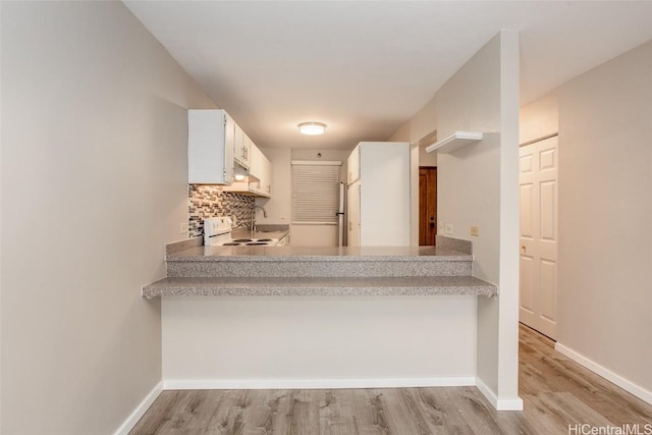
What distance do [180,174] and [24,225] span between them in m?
1.45

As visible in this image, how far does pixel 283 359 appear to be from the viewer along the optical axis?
98.8 inches

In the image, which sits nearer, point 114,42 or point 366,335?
point 114,42

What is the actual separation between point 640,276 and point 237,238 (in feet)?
12.3

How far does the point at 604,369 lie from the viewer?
2.66 meters

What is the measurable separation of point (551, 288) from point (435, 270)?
1801mm

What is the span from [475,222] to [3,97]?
8.47ft

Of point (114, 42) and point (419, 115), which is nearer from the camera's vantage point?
point (114, 42)

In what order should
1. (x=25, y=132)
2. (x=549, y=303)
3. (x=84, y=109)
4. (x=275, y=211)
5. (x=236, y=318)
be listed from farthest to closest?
(x=275, y=211)
(x=549, y=303)
(x=236, y=318)
(x=84, y=109)
(x=25, y=132)

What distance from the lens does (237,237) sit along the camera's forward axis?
4.35m

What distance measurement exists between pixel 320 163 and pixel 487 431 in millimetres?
4761

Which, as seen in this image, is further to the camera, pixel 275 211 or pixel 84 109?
pixel 275 211

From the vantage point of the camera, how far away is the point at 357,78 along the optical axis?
2.91 meters

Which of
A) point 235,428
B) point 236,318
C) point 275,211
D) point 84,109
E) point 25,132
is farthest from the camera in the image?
point 275,211

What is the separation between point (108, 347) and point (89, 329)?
0.22m

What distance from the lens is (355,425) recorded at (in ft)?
6.79

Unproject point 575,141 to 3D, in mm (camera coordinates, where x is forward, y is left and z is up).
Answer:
(3004, -2168, 665)

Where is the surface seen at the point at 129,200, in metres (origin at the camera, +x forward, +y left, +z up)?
(1.96, 1.11, 0.10)

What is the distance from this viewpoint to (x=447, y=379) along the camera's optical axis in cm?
253

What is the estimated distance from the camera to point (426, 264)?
97.9 inches

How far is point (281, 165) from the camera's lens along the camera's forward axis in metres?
6.00

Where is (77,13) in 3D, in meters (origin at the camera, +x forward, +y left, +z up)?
(1.53, 1.10, 0.90)

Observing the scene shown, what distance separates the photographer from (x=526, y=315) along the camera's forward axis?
3.89m
